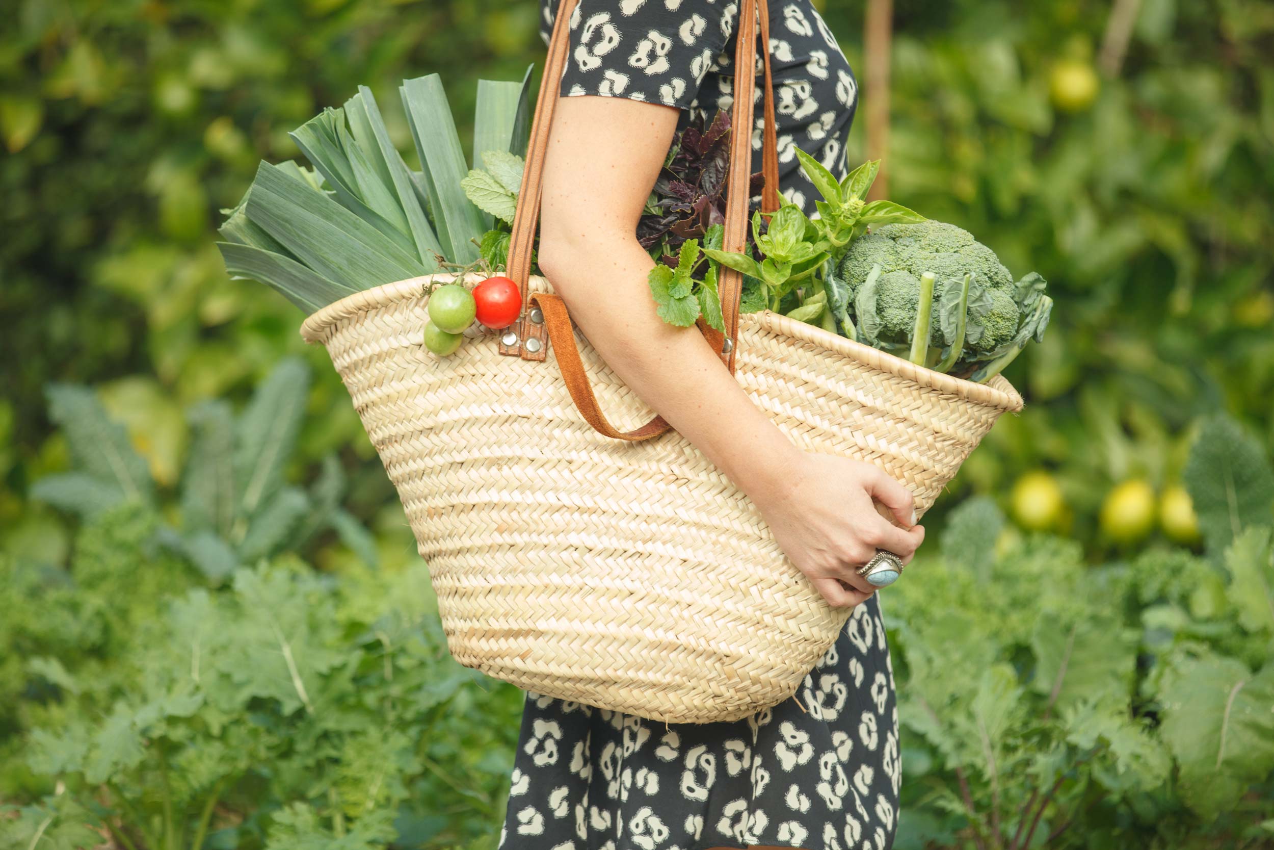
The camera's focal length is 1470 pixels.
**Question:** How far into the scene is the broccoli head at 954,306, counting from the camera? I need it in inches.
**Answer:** The broccoli head at 954,306 sits 37.2 inches from the camera.

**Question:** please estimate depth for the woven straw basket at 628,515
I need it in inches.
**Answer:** In camera coordinates, the woven straw basket at 628,515 has a depth of 38.1 inches.

